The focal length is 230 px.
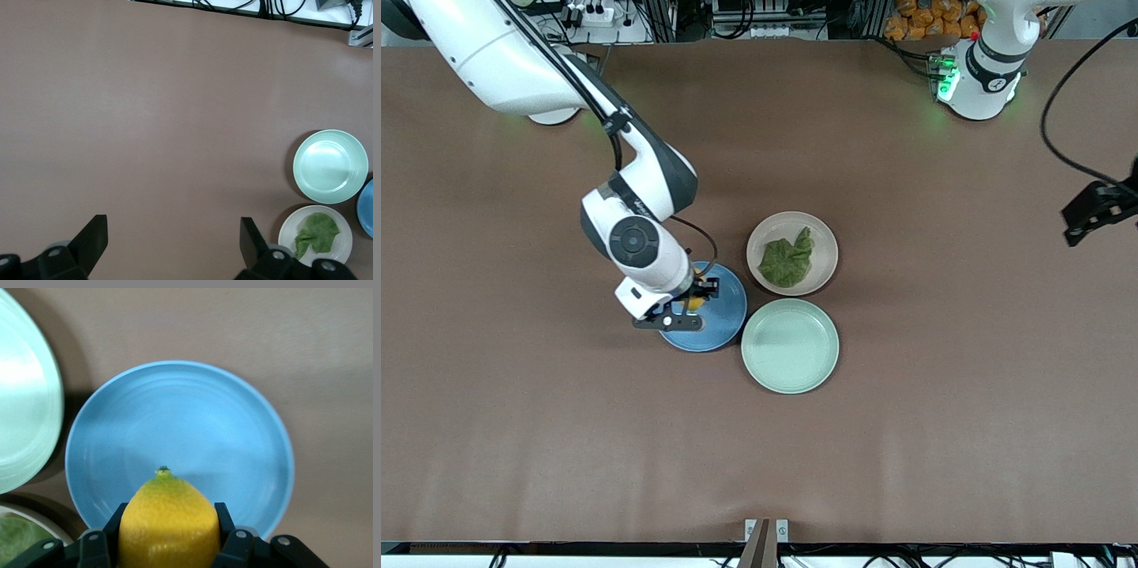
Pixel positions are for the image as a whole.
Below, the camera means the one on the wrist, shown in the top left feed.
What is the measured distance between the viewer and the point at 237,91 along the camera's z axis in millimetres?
613

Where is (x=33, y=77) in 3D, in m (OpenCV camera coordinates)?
(-0.425, -0.177, 0.614)

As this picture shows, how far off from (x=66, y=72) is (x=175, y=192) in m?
0.44

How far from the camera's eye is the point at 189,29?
609mm

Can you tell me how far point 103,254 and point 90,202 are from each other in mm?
152

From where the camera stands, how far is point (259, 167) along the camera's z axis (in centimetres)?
61.9

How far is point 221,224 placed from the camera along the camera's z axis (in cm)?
62.4

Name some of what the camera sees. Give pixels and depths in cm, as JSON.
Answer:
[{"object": "lettuce", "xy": [316, 234], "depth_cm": 61.0}]

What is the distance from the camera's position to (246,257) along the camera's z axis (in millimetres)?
132

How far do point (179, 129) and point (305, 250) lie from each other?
474 millimetres

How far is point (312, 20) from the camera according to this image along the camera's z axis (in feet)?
1.97

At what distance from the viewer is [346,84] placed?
610mm

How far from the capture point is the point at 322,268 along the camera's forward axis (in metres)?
0.09

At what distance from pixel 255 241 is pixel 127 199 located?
554 mm

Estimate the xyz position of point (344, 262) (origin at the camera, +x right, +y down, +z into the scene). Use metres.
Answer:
(0.426, 0.325, 0.610)
